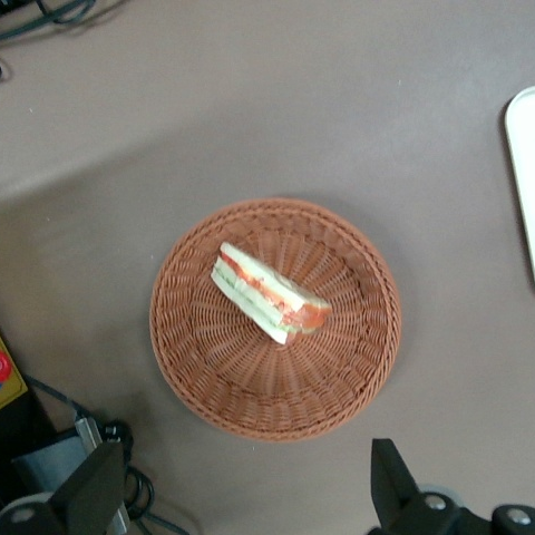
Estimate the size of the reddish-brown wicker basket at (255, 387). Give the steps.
Physical size: about 29.3 cm
Edge pixels: (151, 319), (400, 319)
Size in pixels = 400 - 151 = 249 px
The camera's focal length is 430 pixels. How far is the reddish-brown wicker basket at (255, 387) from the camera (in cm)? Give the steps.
Distance = focal length * physical size / size in pixels = 430 * 29.3 / 249 = 50.6 cm
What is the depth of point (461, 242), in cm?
54.7
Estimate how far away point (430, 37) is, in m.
0.51
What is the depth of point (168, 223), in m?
0.54
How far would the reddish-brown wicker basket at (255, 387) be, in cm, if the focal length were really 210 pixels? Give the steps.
Distance = focal length * physical size / size in pixels = 210 * 29.3 / 249 = 24.7 cm
